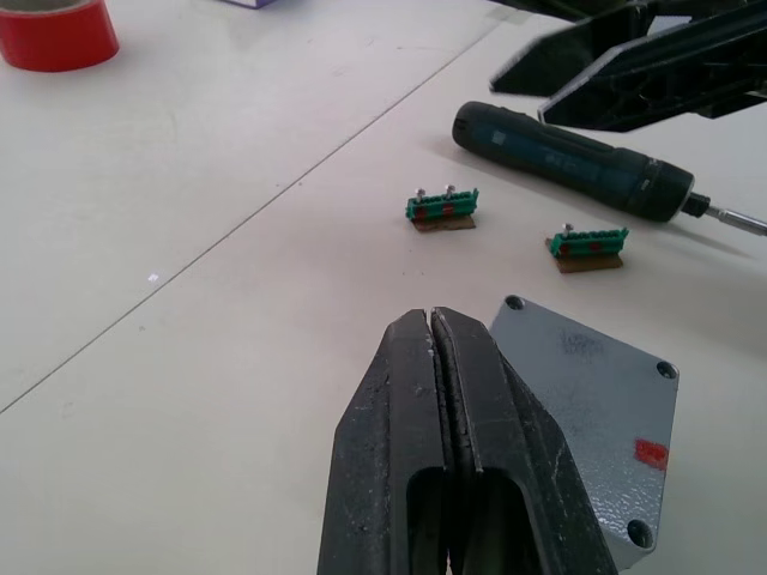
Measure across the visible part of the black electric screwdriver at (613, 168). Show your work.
Real span: about 3.5 cm
Edge pixels: (602, 201), (620, 149)
Apparent span = sqrt((620 - 602)^2 + (201 - 149)^2) = 55 px
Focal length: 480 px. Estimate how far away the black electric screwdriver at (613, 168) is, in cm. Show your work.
Depth = focal length * real span / apparent span = 480 * 3.5 / 55 = 30.5 cm
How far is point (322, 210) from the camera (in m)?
0.311
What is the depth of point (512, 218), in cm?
32.0
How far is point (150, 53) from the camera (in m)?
0.445
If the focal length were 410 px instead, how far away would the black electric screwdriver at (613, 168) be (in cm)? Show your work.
Depth = focal length * real span / apparent span = 410 * 3.5 / 55 = 26.1 cm
